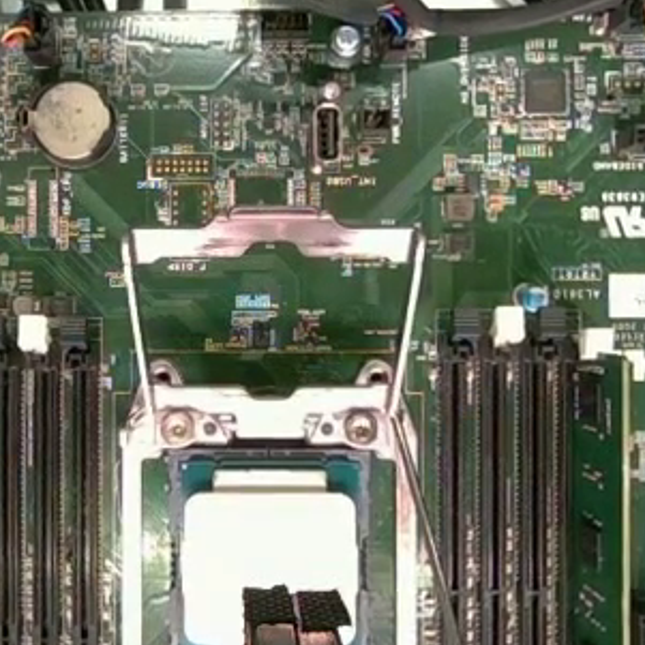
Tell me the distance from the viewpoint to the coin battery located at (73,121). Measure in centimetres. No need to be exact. 22 cm, roughly.
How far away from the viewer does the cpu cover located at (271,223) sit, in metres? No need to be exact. 0.22 m or so.
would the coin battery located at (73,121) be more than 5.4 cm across No.
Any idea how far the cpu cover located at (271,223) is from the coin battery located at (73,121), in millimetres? Best guess: 57 mm.
